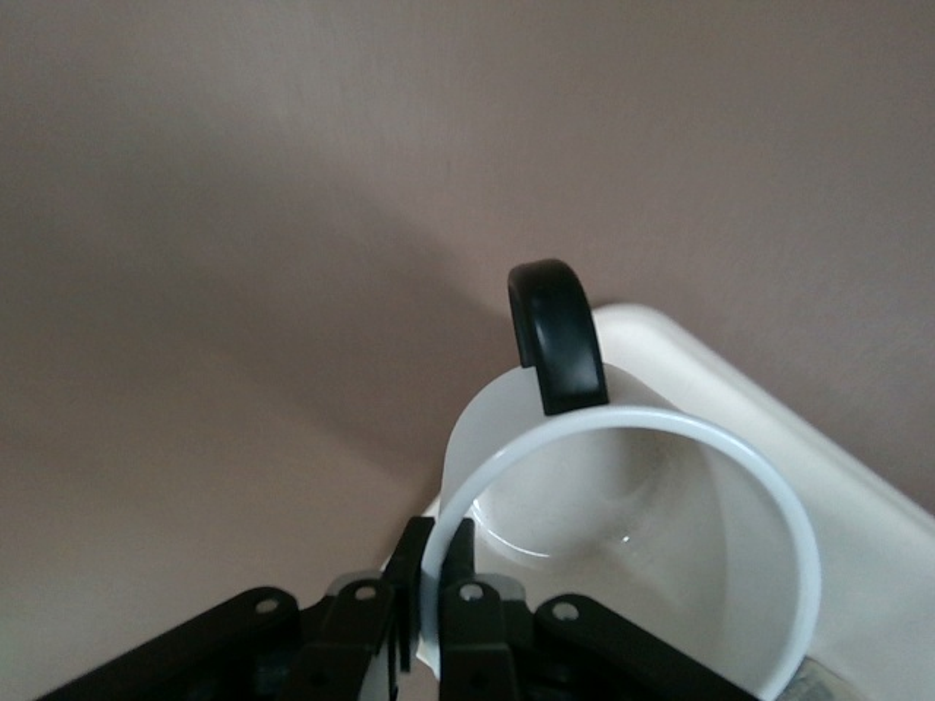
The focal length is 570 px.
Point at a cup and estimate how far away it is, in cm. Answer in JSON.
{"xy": [615, 497], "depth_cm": 21.5}
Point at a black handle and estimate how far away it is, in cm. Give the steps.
Location: (552, 322)
Edge pixels: (539, 262), (571, 409)
Size in the image = √((571 − 539)² + (409 − 262)²) = 150 px
Real size ≈ 3.8 cm
Distance = focal length × real size / size in the image = 570 × 3.8 / 150 = 14.4 cm
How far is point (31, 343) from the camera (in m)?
0.32
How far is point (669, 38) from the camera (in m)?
0.26
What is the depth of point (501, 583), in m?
0.13
